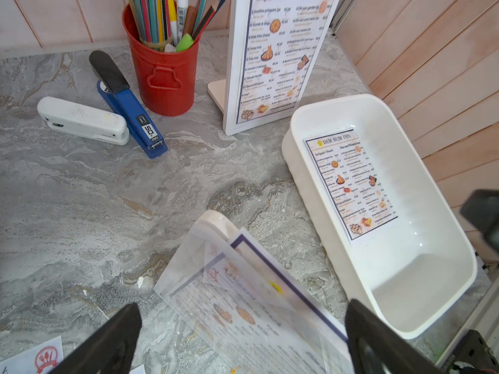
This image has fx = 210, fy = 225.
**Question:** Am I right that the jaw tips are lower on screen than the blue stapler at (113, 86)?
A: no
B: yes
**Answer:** B: yes

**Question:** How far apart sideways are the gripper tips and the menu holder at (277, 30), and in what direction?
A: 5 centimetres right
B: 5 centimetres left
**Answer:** A: 5 centimetres right

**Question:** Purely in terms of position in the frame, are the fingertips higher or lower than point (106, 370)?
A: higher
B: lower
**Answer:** A: higher

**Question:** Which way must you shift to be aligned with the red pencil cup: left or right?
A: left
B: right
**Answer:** A: left

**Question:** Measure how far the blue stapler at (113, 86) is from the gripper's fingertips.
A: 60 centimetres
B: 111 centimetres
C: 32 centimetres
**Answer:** C: 32 centimetres

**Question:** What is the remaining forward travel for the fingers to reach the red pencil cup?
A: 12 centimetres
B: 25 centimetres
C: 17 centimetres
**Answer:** B: 25 centimetres

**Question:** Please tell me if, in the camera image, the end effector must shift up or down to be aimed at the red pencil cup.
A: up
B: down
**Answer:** A: up

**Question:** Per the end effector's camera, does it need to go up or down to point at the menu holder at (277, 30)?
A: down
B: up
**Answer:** B: up

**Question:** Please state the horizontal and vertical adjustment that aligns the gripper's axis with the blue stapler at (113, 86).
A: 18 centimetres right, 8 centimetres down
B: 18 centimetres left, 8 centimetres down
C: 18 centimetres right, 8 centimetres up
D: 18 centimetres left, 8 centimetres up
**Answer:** D: 18 centimetres left, 8 centimetres up

